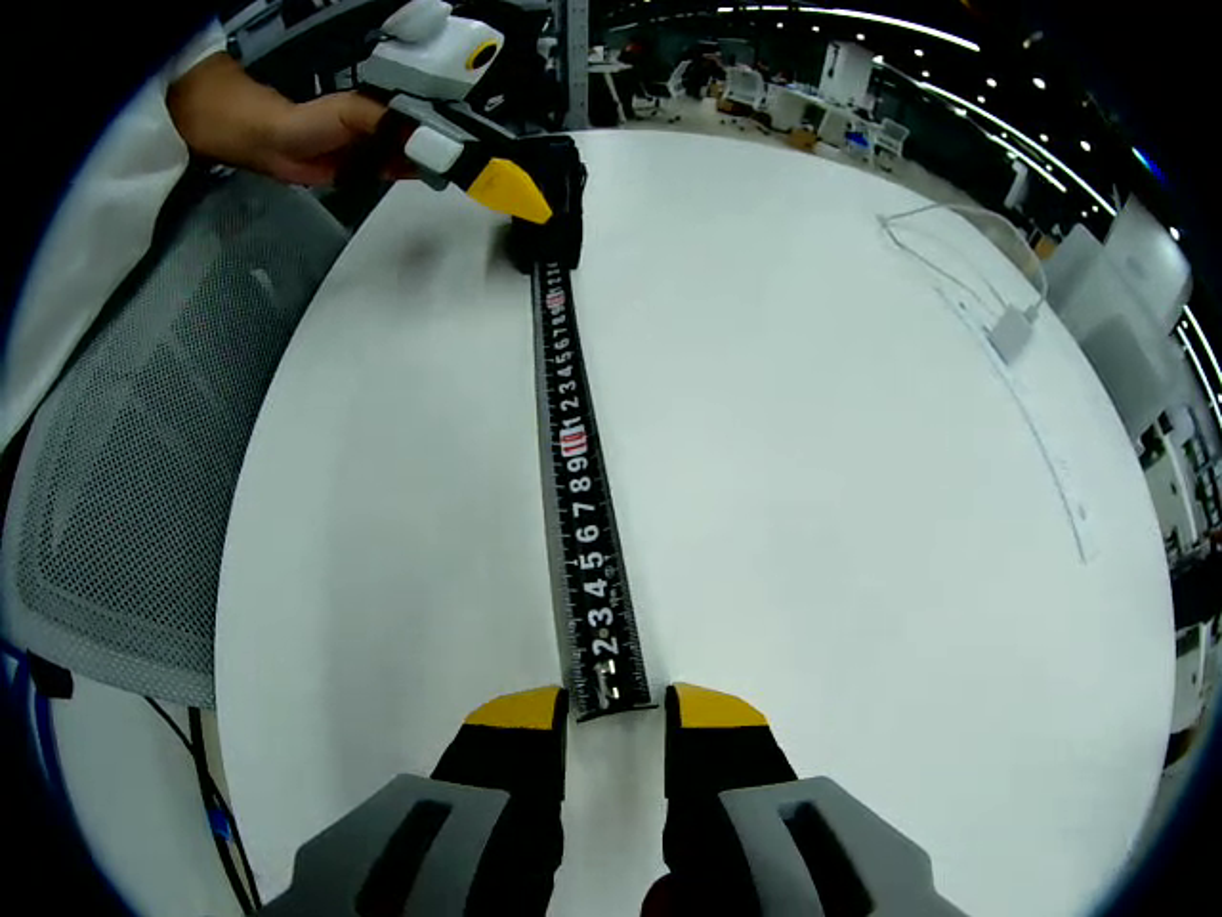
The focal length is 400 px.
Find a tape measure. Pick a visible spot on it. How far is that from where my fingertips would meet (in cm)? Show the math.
Where the fingertips would meet: at (629, 670), depth: about 12.5 cm
Tape measure: at (592, 600), depth: about 13.1 cm
Forward = object depth - fingertip depth = 13.1 - 12.5 = 0.6 cm
Right of the fingertips: about -1.2 cm
Down from the fingertips: about -2.3 cm
Total distance = sqrt(forward^2 + right^2 + down^2) = sqrt(0.6^2 + (-1.2)^2 + (-2.3)^2) = 2.7 cm
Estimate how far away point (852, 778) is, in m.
0.108
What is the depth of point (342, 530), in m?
0.148
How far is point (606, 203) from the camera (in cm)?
27.0
